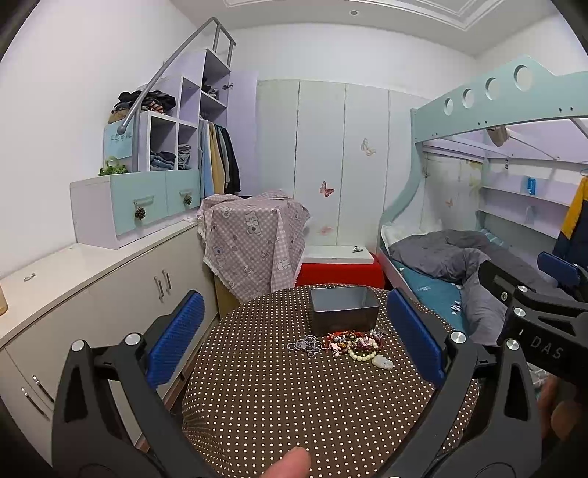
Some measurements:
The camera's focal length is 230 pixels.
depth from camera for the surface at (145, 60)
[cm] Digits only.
93.5
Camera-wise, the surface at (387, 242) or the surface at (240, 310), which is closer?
surface at (240, 310)
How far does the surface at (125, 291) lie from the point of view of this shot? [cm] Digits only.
60.4
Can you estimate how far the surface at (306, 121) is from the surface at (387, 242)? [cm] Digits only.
119.6
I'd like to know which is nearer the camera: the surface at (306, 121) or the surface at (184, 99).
surface at (184, 99)
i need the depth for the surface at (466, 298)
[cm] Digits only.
83.2
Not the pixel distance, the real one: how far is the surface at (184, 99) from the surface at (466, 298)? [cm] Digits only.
199.1
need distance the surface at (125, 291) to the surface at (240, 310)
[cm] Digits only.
46.4
